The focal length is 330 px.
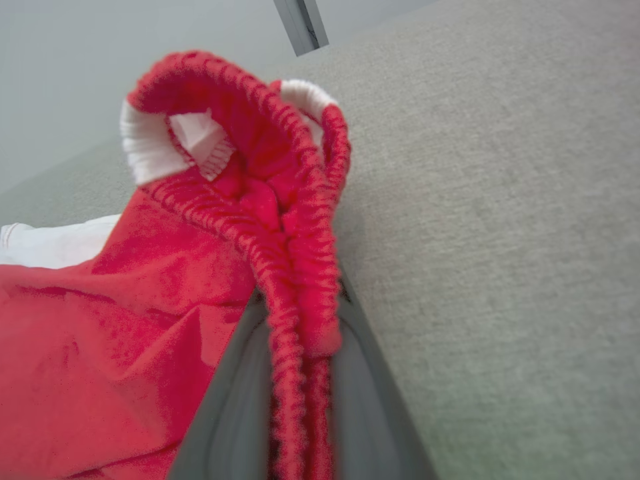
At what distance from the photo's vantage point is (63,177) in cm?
34.5

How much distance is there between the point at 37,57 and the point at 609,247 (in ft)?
2.81

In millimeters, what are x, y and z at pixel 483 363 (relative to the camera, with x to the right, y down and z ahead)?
(48, 36, 97)

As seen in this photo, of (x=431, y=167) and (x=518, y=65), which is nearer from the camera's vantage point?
(x=431, y=167)

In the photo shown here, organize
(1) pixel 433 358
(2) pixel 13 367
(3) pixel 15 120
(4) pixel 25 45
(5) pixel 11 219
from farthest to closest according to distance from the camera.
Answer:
(3) pixel 15 120, (4) pixel 25 45, (5) pixel 11 219, (2) pixel 13 367, (1) pixel 433 358

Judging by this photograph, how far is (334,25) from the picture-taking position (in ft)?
1.82

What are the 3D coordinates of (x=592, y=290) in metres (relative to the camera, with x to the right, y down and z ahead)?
(0.081, 0.015, 0.098)

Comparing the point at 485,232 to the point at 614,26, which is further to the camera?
the point at 614,26

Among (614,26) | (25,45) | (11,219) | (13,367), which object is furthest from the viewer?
(25,45)

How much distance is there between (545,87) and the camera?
0.16 meters

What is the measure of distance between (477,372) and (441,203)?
0.07 meters

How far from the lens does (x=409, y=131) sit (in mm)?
167

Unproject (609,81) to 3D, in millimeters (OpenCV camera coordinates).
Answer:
(129, -71, 145)

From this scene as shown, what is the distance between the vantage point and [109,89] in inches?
24.57

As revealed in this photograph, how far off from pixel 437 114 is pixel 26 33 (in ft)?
2.50

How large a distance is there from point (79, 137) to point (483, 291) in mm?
880

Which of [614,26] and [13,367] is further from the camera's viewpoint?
[614,26]

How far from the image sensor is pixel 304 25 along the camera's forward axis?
1.823ft

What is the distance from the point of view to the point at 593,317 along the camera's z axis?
3.70 inches

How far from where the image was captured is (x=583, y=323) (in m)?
0.09

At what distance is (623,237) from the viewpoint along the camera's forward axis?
104mm

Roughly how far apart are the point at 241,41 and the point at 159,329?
59.4 cm
